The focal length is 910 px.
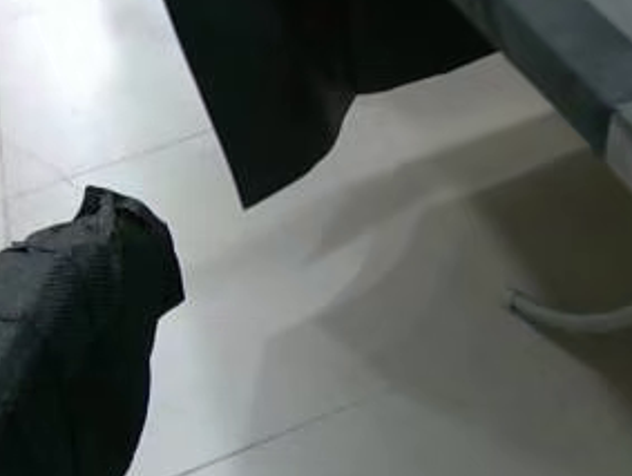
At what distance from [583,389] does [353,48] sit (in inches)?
16.85

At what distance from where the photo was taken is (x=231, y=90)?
0.919 meters

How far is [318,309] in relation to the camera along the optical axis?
1091mm

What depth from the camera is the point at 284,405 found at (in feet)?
3.296

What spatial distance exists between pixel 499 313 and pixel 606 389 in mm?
151

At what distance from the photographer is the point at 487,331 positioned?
102.4cm

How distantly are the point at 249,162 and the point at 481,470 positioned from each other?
399 mm

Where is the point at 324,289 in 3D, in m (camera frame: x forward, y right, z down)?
(1.113, 0.014, 0.061)

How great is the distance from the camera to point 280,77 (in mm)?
911

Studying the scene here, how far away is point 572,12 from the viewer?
0.822 ft

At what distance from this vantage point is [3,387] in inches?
2.87

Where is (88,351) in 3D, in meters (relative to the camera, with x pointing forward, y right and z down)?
(0.086, -0.020, 0.010)

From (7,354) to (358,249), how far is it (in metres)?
1.077

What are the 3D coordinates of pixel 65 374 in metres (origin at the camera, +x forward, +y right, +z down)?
(0.081, -0.021, 0.011)

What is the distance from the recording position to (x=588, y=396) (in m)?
0.940

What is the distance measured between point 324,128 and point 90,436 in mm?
918

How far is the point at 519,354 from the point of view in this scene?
3.258ft
